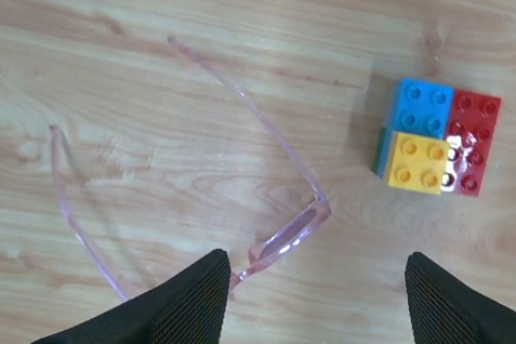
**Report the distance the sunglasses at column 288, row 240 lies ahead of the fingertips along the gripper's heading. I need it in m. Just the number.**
0.112

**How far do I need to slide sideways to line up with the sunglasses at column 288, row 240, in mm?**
left by 22

